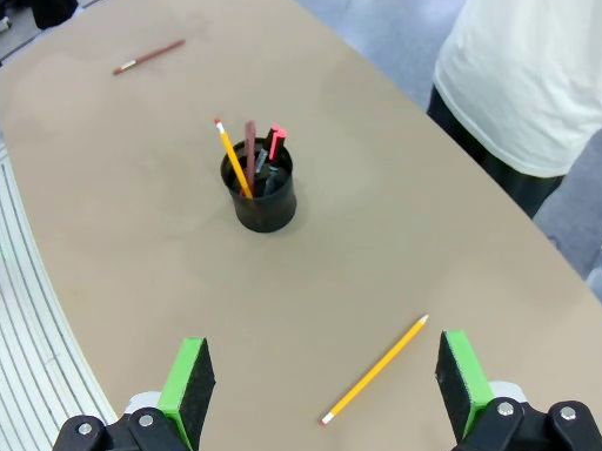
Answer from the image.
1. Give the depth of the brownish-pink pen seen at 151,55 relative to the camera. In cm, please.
69.4 cm
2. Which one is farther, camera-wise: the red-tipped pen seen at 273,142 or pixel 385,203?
pixel 385,203
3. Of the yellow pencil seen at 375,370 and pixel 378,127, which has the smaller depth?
the yellow pencil seen at 375,370
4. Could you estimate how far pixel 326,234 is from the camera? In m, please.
0.552 m
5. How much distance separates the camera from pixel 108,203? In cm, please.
58.2 cm
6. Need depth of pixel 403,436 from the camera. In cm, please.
44.6 cm
